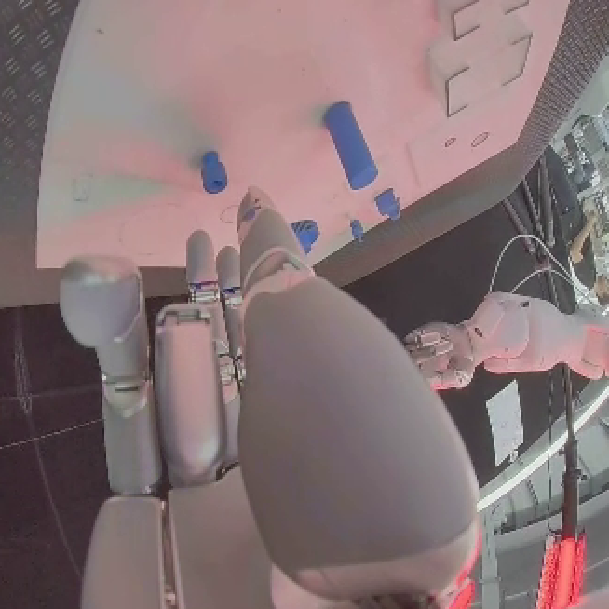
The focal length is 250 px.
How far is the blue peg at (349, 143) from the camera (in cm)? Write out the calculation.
Real size ≈ 4.1 cm
Edges: (333, 105), (366, 184)
Apparent size = √((366 - 333)² + (184 - 105)²) = 86 px
Depth = focal length · real size / apparent size = 250 · 4.1 / 86 = 11.9 cm
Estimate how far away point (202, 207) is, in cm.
17.3
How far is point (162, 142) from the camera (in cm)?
10.6
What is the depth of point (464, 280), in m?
0.826
